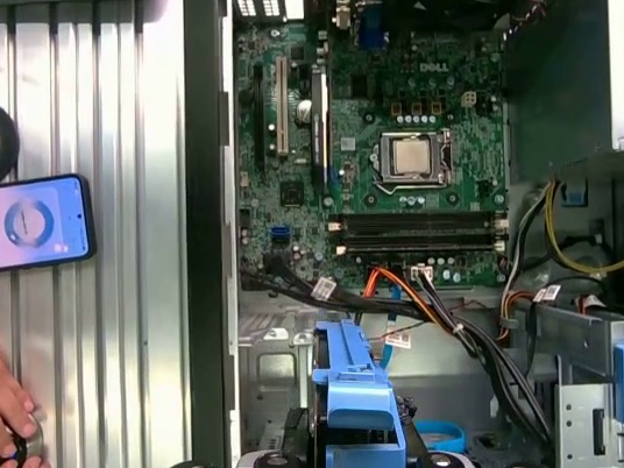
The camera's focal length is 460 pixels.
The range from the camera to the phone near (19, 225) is 0.42 m.
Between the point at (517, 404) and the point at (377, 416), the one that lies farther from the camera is the point at (517, 404).
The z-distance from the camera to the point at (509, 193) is 0.43 m.
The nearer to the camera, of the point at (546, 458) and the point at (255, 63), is the point at (546, 458).
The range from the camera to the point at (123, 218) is 0.43 m.
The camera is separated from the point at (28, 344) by 0.43 m.
